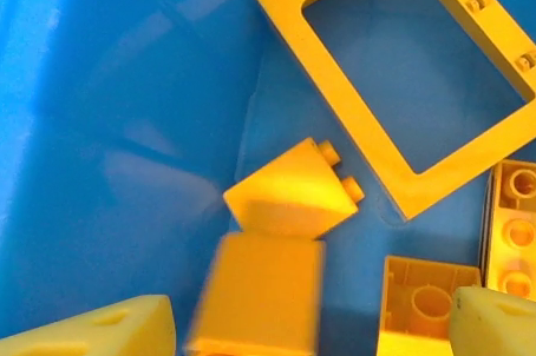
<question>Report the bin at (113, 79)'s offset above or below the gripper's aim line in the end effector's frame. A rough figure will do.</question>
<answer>41 mm up</answer>
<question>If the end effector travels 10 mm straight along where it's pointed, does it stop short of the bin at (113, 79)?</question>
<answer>yes</answer>
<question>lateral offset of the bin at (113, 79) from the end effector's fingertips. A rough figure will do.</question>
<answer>42 mm to the left</answer>
